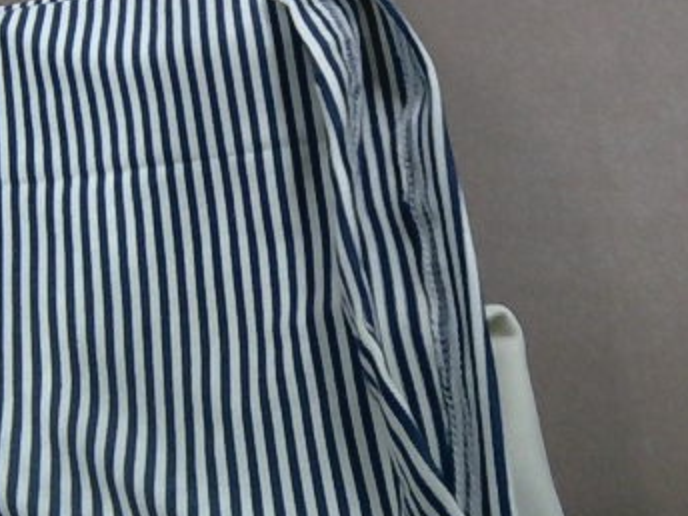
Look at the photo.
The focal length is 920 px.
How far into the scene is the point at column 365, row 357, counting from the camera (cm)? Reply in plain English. Roughly 26.5 centimetres from the viewpoint.
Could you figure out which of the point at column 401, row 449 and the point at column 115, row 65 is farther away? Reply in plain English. The point at column 115, row 65 is the farther one.
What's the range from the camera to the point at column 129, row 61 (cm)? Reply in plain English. I'd say 31.1 centimetres.
